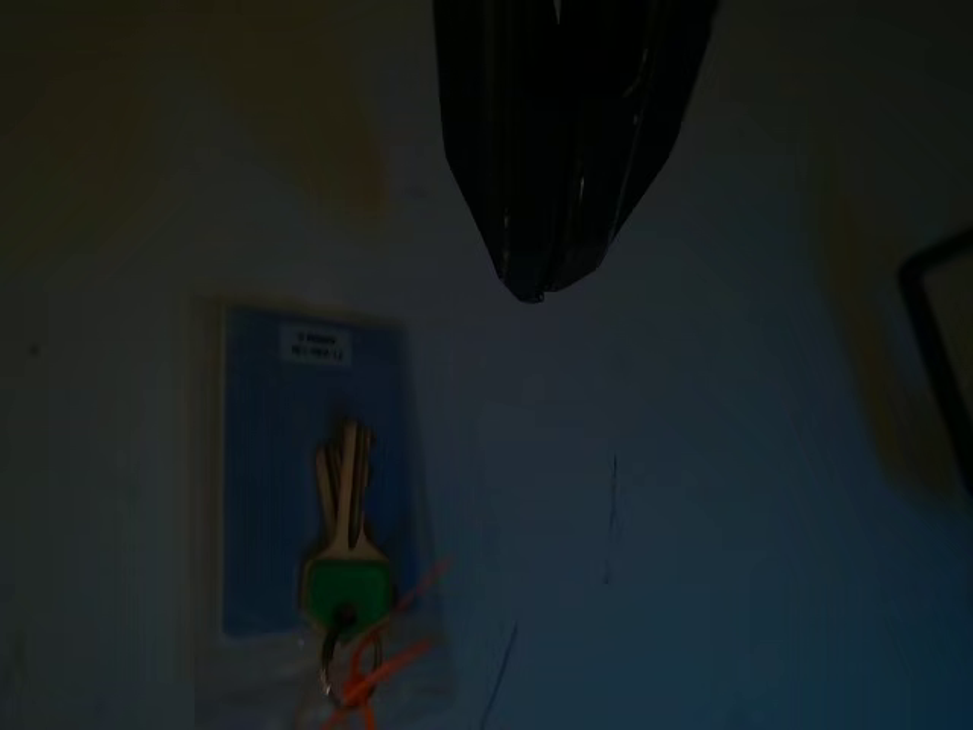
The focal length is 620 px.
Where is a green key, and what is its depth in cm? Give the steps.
Pixel: (345, 589)
Opposite edges: (347, 423), (347, 637)
Size in pixels = 637 - 423 = 214 px
Physical size ~ 5.4 cm
Depth = focal length * physical size / size in pixels = 620 * 5.4 / 214 = 15.6 cm
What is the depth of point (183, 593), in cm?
14.1
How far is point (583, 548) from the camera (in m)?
0.19
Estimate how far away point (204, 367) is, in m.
0.16
